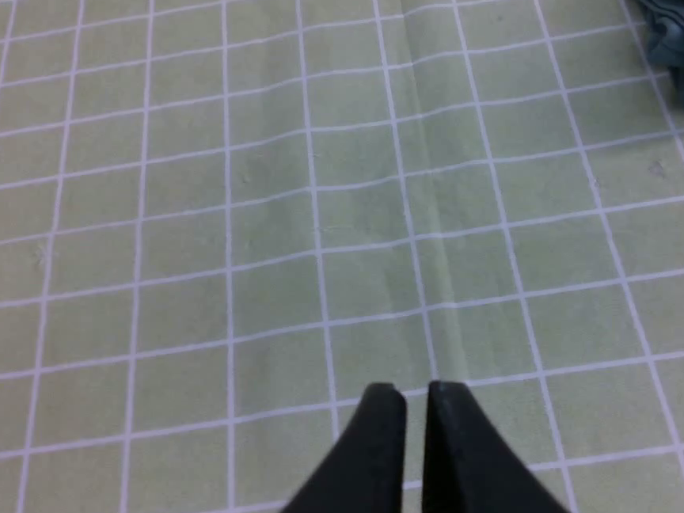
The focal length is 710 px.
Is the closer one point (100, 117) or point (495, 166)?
point (495, 166)

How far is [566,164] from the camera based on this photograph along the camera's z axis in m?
0.360

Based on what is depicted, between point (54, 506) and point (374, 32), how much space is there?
0.301 meters

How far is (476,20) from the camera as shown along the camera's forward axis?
0.417m

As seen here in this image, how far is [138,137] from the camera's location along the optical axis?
419 millimetres

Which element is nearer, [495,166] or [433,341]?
[433,341]

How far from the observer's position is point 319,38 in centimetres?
43.3

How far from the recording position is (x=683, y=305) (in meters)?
0.314

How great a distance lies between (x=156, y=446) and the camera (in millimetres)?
328

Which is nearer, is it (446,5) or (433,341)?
(433,341)

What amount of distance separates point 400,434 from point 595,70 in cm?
34.1

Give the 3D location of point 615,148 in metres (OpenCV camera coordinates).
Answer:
(0.141, -0.056, 0.359)

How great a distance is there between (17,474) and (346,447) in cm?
29.1

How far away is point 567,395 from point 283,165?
0.191 metres

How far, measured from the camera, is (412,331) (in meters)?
0.331

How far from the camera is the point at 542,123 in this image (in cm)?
37.4

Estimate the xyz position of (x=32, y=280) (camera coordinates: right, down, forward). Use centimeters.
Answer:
(-15.8, 1.2, 38.3)

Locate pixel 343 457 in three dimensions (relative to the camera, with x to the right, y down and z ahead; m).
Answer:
(0.000, 0.025, 0.090)

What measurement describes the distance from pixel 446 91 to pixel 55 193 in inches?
8.79

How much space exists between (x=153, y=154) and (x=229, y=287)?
4.00 inches

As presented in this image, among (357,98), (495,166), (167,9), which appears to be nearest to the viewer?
(495,166)

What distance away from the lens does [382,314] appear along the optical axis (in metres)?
0.338

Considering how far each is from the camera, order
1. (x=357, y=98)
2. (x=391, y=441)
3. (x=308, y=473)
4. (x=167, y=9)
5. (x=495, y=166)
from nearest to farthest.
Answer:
1. (x=391, y=441)
2. (x=308, y=473)
3. (x=495, y=166)
4. (x=357, y=98)
5. (x=167, y=9)
